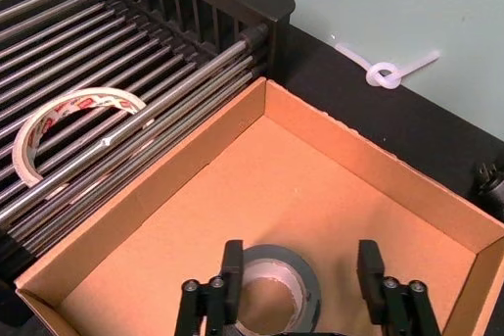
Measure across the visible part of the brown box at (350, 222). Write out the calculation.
True size ~ 24.1 cm
Opposite edges: (83, 224), (498, 222)
Size in pixels = sqrt((498 - 83)**2 + (224 - 222)**2) = 415 px
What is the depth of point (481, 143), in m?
0.32
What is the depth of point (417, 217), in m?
0.27
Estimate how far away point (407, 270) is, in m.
0.25
